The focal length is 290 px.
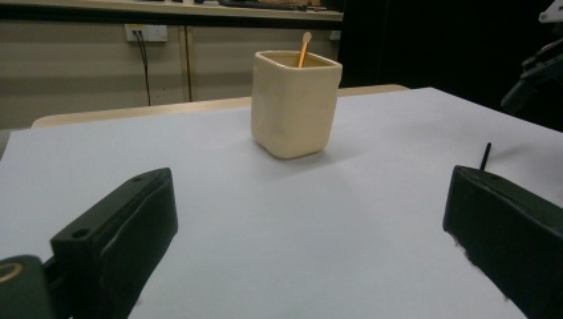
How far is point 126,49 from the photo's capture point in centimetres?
125.1

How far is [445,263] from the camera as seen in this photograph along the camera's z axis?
22.9 centimetres

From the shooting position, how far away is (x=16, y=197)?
25.1 centimetres

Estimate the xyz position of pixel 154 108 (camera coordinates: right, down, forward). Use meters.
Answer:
(-0.222, -0.089, 0.499)

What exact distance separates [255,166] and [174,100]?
1.301m

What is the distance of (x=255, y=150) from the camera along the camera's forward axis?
1.178 feet

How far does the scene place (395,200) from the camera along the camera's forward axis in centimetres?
29.8

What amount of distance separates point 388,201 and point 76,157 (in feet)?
1.104

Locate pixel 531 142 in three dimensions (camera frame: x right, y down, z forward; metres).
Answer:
(0.404, -0.027, 0.463)

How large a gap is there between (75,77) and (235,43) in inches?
29.63

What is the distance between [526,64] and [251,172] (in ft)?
1.267

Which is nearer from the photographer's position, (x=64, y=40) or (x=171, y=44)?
(x=64, y=40)

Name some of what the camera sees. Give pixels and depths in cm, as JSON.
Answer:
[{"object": "wooden stick", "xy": [304, 47], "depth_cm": 36.0}, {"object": "beige cup", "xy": [295, 105], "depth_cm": 30.4}]

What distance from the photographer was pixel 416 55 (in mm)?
1294

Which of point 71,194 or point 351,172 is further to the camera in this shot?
point 351,172

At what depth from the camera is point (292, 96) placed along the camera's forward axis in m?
0.297

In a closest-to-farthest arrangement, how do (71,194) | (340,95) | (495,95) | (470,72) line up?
(71,194)
(340,95)
(495,95)
(470,72)

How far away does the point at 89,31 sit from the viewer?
114.8 centimetres
